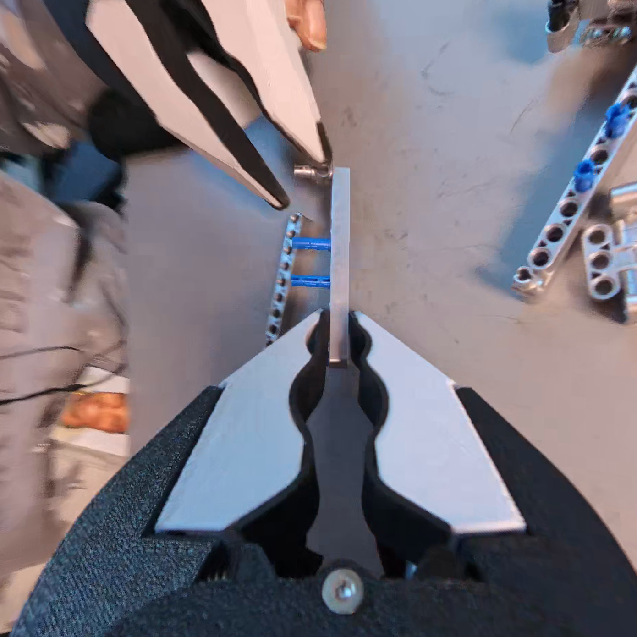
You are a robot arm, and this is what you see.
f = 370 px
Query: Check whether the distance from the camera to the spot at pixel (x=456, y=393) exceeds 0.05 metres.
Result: Yes
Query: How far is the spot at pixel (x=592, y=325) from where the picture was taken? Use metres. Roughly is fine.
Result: 0.11 metres
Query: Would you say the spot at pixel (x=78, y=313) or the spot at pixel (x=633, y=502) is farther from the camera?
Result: The spot at pixel (x=78, y=313)
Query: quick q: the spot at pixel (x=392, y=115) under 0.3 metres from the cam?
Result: Yes
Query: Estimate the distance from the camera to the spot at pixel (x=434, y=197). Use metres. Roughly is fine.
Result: 0.16 metres
